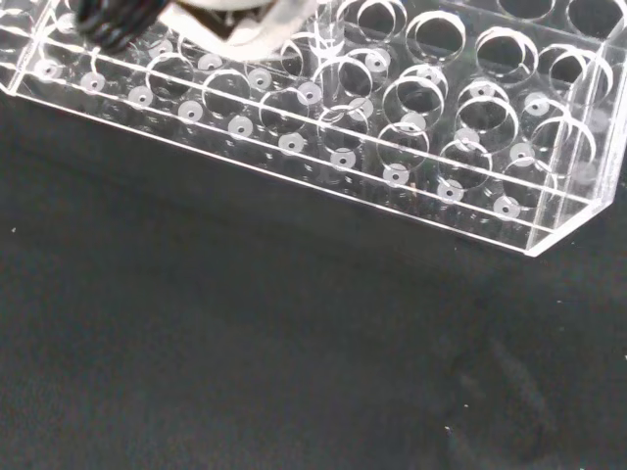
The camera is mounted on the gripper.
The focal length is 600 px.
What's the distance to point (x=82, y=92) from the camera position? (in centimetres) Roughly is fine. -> Seen from the camera, point (x=82, y=92) lies at a depth of 28 cm.
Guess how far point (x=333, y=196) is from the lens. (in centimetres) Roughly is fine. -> The distance between the lens and point (x=333, y=196) is 26 cm.
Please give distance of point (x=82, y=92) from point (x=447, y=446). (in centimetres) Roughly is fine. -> Measured in 3D, the distance from point (x=82, y=92) to point (x=447, y=446) is 22 cm.
